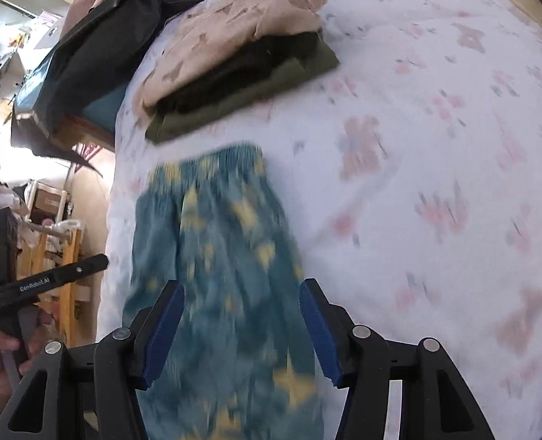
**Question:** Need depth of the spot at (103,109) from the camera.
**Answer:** About 42.5 cm from the camera.

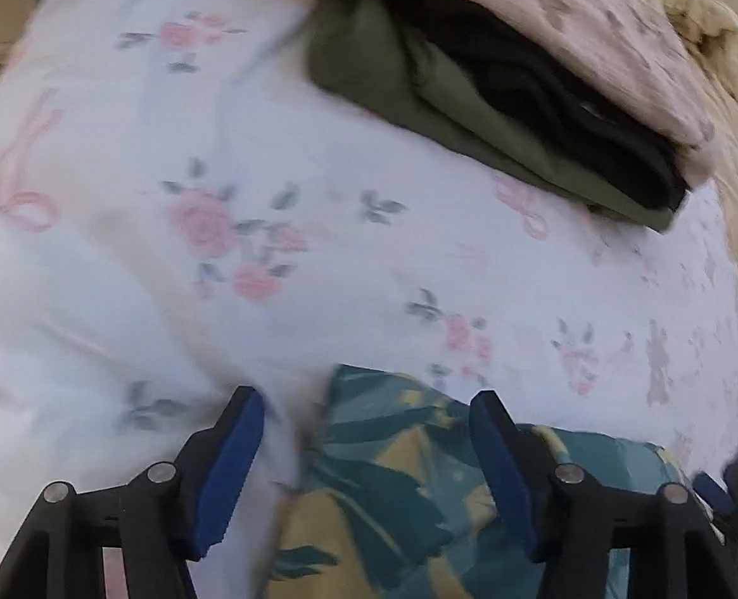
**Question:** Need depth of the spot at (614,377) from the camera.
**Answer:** About 22.6 cm from the camera.

